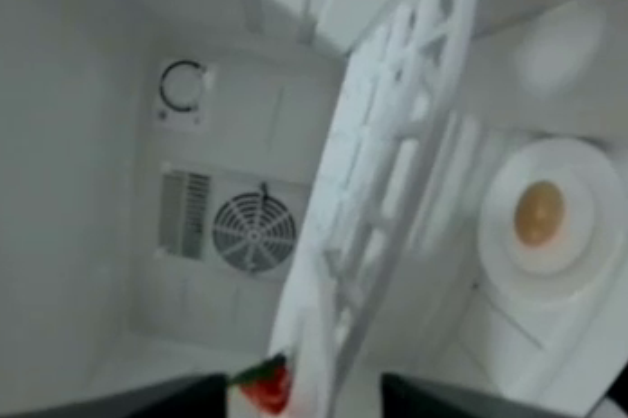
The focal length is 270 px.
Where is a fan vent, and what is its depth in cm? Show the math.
Location: (253, 229)
Edge pixels: (225, 202), (283, 260)
Span in the image = √((283 - 225)² + (260 - 202)²) = 82 px
True span ≈ 7.9 cm
Depth = focal length × true span / span in the image = 270 × 7.9 / 82 = 26.0 cm
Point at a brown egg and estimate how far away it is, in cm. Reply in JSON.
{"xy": [544, 222], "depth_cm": 17.7}
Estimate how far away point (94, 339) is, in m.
0.218
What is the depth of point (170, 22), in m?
0.168
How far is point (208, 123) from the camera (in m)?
0.221
